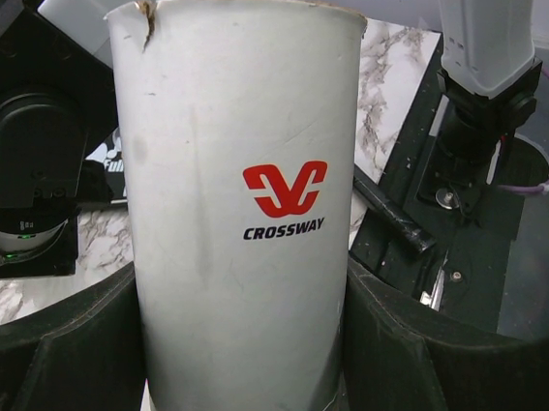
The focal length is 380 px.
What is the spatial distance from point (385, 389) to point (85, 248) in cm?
42.9

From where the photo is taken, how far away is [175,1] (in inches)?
2.75

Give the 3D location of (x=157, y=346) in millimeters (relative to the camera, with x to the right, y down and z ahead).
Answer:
(-31, 37, 98)

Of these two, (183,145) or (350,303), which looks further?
(350,303)

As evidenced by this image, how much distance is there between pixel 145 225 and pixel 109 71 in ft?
0.31

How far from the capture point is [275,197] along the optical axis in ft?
0.27

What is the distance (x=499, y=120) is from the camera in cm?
39.7

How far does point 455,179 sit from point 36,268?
1.456ft

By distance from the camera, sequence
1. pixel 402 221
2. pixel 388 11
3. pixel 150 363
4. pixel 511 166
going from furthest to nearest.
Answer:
pixel 388 11 > pixel 511 166 > pixel 402 221 > pixel 150 363

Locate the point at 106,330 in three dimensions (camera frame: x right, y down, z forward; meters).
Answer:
(-0.041, 0.031, 0.091)

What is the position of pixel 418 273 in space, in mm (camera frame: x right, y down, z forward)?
(154, 73, 407)

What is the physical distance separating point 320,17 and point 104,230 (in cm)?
43.2

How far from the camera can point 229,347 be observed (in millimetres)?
90

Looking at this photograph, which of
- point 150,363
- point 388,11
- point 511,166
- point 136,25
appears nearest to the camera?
point 136,25

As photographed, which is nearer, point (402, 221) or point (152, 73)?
point (152, 73)

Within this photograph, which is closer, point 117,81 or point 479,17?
point 117,81

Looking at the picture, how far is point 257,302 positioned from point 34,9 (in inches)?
5.00

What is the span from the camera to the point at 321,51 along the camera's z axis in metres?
0.08

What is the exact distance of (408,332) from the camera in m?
0.07

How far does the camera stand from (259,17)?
7.1 cm

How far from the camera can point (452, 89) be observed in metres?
0.41

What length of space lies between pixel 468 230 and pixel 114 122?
394mm

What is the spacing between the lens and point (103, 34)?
145 mm
